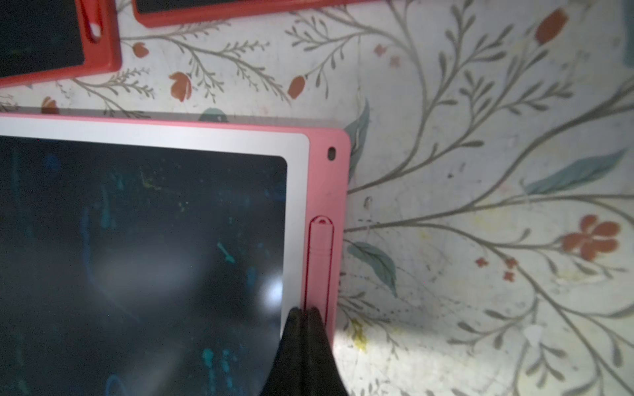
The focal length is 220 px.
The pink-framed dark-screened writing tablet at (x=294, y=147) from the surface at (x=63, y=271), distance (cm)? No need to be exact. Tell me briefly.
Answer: About 14 centimetres.
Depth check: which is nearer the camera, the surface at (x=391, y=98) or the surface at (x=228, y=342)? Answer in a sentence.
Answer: That's the surface at (x=391, y=98).
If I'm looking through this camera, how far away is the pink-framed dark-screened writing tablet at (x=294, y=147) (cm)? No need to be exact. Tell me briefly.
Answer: 9 centimetres, roughly.
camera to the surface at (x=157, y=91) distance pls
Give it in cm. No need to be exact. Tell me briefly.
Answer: Depth: 10 centimetres.
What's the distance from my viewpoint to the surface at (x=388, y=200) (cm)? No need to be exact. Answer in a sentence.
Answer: That's 9 centimetres.
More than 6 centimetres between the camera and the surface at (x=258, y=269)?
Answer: Yes
